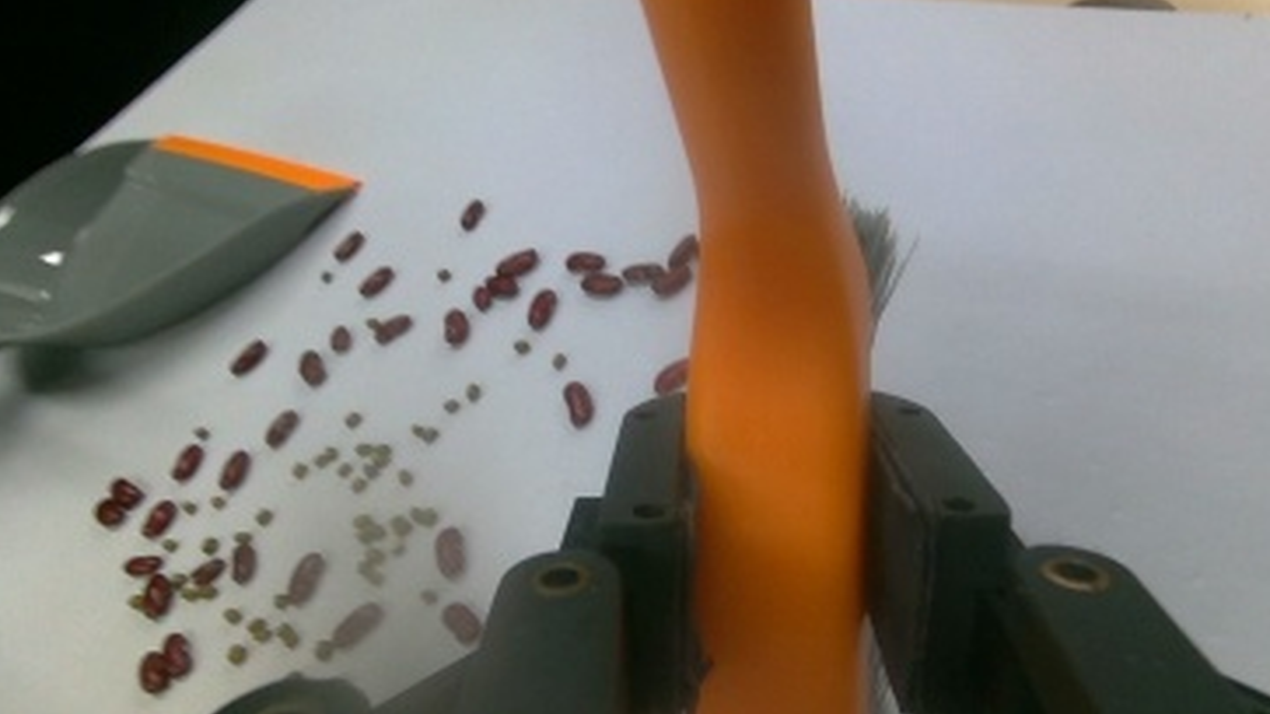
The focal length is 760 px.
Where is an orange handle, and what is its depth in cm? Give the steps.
Position in the image: (778, 369)
Opposite edges: (687, 413), (866, 402)
Size in the image = sqrt((866 - 687)^2 + (413 - 402)^2) = 179 px
Actual size ≈ 2.2 cm
Distance = focal length * actual size / size in the image = 760 * 2.2 / 179 = 9.3 cm
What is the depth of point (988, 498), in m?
0.076
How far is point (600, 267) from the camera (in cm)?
28.5
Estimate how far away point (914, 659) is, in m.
0.078
